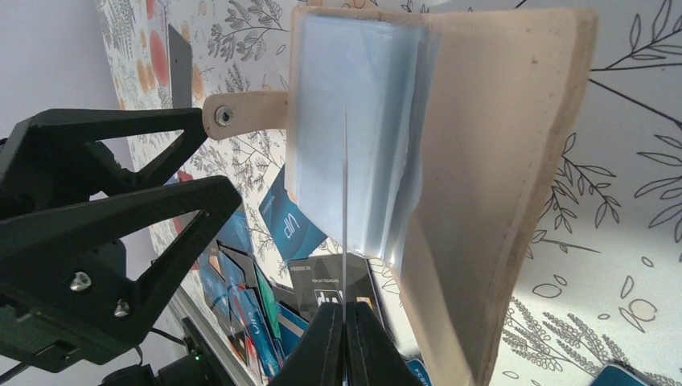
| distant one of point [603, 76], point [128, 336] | Point [128, 336]. |
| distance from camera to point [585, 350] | 105 millimeters. |
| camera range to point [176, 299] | 613 millimeters. |
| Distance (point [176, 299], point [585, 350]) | 644 millimeters. |
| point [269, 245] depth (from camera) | 264 millimeters. |
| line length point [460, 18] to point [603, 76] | 41 millimeters. |
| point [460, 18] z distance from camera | 102 millimeters. |
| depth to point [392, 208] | 140 millimeters. |
